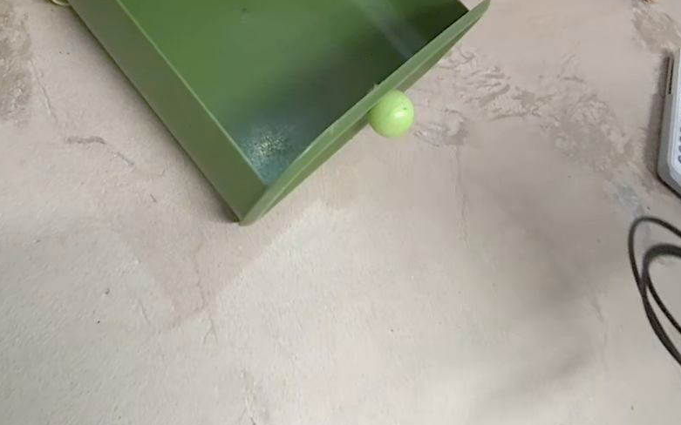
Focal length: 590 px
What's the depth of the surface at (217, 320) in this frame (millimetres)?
257mm or so.
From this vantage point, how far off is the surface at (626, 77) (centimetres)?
The depth is 50.9cm.
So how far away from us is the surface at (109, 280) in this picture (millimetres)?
About 240mm.
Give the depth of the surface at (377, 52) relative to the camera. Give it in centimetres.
Looks like 37.5cm.
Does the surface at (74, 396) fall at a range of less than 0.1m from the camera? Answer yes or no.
No
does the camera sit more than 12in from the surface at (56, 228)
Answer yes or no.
No
